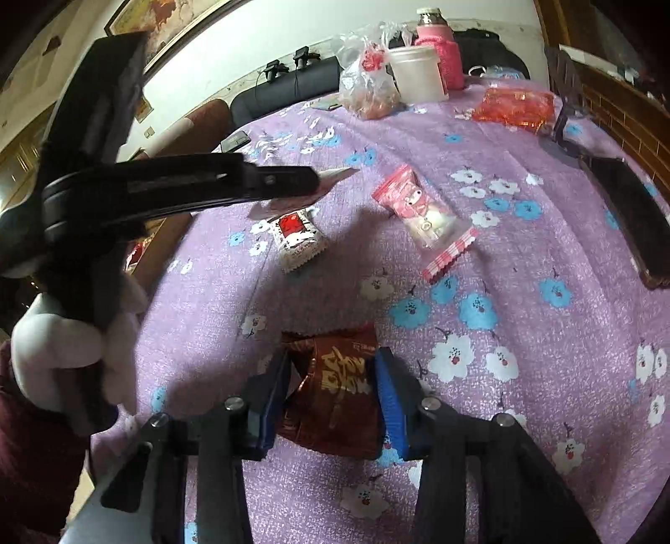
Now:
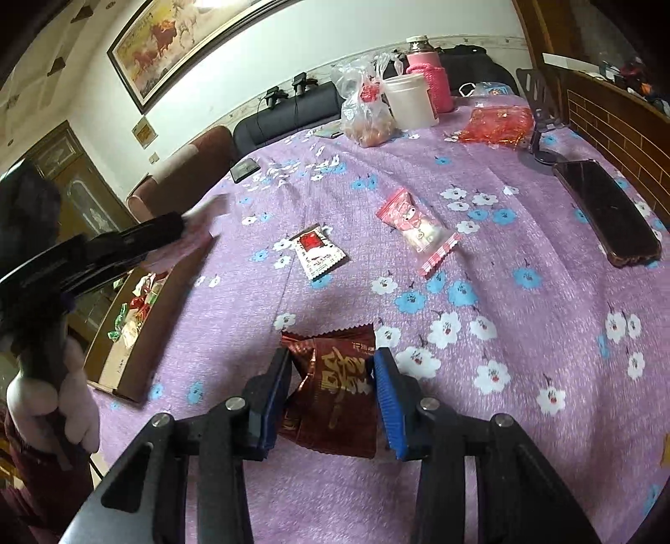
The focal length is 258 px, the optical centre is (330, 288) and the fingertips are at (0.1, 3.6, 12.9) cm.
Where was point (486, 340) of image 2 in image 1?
[505, 382]
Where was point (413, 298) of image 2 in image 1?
[413, 308]
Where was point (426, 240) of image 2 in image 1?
[433, 233]
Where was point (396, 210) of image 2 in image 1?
[397, 192]
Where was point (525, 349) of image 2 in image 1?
[548, 388]
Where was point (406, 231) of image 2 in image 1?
[408, 218]
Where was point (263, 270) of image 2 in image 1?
[236, 257]
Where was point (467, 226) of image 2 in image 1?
[483, 217]
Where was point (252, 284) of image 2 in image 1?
[223, 273]
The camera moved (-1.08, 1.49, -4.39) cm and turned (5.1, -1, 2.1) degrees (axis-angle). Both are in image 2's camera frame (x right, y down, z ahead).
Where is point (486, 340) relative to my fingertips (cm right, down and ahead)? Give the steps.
Same point in image 1: (505, 382)
Lens distortion: too large to triangulate
Estimated depth ≈ 13.1 cm
Right of the camera ≈ 9.3 cm
Down from the camera ≈ 3.1 cm
From the fingertips = (right, down, depth) − fingertips = (9.3, 3.1, 13.1) − (0.1, 3.6, 12.9) = (9.2, -0.5, 0.2) cm
If I closed now, would that point be between the fingertips? no
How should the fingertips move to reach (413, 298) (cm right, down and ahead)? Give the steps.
Same point in image 1: (413, 308)
Lens distortion: small
Corrected for the turn = (413, 308) rotated by (-5.1, 1, -2.1) degrees = (420, 328)
Parallax in y = 328 − 298 = 30 px
Pixels from centre = 328 − 288 = 40 px
Depth = (focal length × move down − pixels from centre × move ahead) ÷ parallax = (258 × 1.49 − 40 × (-4.39)) ÷ 30 = (384.42 − (-175.6)) ÷ 30 = 560.02 ÷ 30 = 18.7 cm
Right of the camera ≈ 6.3 cm
Down from the camera ≈ 0.7 cm
From the fingertips = (right, down, depth) − fingertips = (6.3, 0.7, 18.7) − (0.1, 3.6, 12.9) = (6.2, -2.9, 5.8) cm
If I closed now, would that point be between the fingertips? no
